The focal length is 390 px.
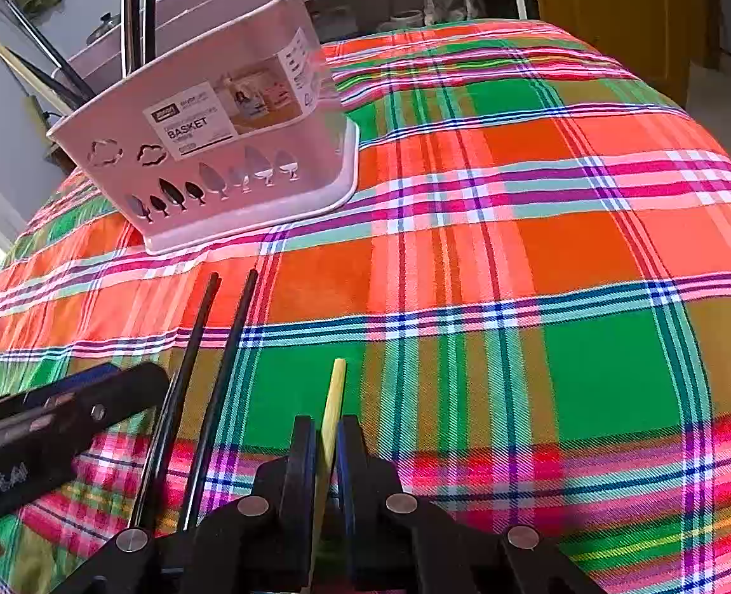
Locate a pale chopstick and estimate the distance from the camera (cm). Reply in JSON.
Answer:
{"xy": [333, 393], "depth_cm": 12.8}

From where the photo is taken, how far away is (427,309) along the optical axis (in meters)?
0.145

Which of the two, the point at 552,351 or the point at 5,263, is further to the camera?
the point at 5,263

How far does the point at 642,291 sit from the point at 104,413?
0.202 m

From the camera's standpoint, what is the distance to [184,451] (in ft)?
0.439

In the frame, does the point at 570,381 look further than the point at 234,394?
No

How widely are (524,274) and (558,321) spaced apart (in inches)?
0.94

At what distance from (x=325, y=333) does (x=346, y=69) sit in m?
0.261

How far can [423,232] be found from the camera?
0.169 m

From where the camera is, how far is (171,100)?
147 millimetres

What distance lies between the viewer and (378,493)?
0.271ft

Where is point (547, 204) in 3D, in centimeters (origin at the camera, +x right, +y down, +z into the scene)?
(8.1, -4.2, 15.8)

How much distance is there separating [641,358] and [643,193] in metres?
0.087

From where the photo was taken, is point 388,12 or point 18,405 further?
point 388,12

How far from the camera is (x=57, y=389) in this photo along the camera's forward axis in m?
0.128

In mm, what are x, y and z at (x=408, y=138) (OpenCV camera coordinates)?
(27, -95, 220)

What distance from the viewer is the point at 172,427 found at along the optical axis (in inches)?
5.55

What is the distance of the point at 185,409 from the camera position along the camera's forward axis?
0.146 m
